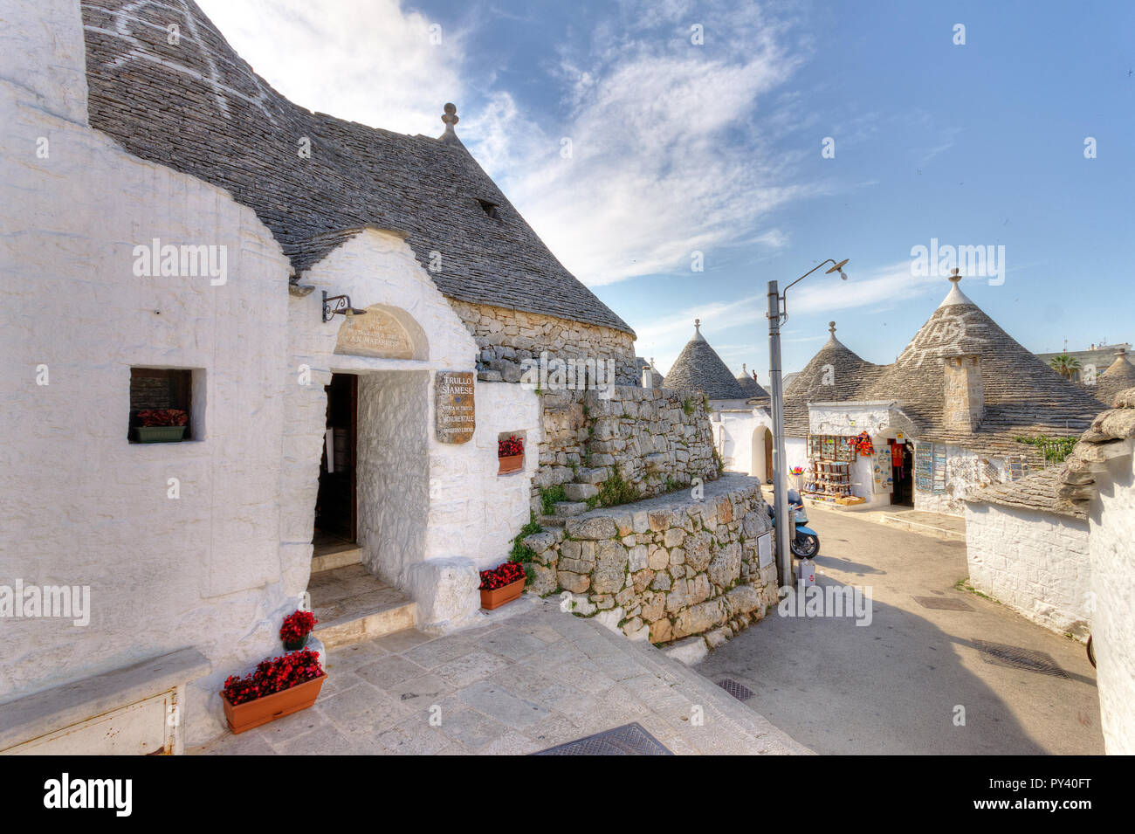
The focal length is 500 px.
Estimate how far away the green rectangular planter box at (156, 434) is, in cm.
326.0
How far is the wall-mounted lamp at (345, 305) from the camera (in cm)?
435.9
